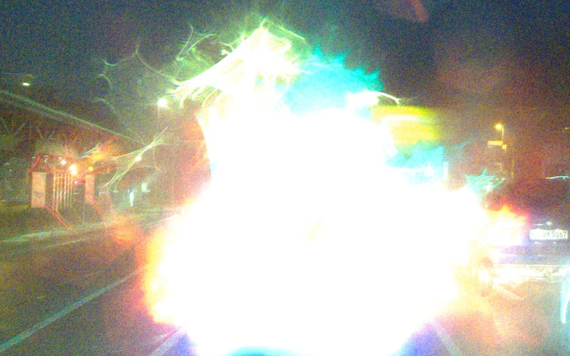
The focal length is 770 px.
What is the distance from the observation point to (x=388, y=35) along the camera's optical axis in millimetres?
48866

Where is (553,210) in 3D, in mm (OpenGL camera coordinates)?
(3682, -422, -10345)

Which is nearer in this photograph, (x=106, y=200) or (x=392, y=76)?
(x=106, y=200)

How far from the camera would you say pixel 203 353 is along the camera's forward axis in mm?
5460

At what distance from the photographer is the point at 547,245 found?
10.4 metres

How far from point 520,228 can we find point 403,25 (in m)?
39.8

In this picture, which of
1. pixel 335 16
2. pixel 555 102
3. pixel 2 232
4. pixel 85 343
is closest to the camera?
pixel 335 16

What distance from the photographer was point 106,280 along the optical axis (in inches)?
517

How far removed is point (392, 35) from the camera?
1924 inches

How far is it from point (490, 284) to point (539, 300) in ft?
2.40

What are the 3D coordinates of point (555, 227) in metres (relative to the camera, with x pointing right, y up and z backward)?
(3.72, -0.64, -10.33)

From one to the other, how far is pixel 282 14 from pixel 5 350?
4.35 meters

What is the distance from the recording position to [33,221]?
26001 millimetres

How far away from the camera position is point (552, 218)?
34.0 ft

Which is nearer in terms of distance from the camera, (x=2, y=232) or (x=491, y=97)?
(x=2, y=232)

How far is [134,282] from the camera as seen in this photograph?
41.4ft

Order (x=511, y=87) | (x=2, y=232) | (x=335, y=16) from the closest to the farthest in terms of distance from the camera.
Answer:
(x=335, y=16)
(x=2, y=232)
(x=511, y=87)

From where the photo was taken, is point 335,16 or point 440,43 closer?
point 335,16

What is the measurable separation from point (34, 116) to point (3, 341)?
26.7 meters

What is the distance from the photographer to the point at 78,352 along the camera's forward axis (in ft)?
24.1

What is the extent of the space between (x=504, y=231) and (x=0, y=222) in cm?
1681

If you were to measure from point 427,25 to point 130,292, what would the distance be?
40191mm

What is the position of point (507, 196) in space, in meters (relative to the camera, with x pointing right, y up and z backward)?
(3.08, -0.24, -10.51)
